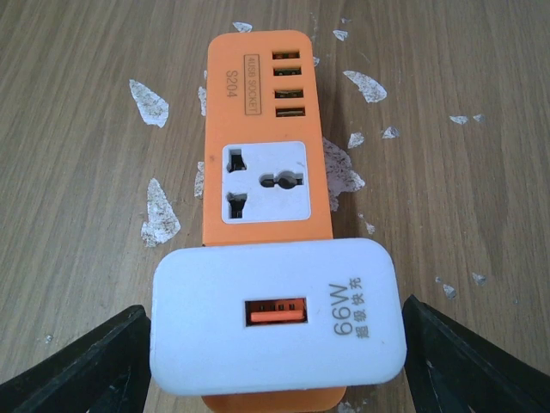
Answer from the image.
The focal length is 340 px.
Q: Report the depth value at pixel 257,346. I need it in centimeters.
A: 6.7 centimeters, roughly.
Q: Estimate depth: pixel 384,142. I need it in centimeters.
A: 17.3 centimeters or so.
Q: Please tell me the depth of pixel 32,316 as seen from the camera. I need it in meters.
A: Roughly 0.144 meters from the viewpoint.
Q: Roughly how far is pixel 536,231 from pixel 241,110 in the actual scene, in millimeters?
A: My estimate is 148 millimeters.
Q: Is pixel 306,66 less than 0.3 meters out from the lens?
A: Yes
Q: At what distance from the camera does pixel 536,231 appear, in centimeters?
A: Depth: 15.7 centimeters.
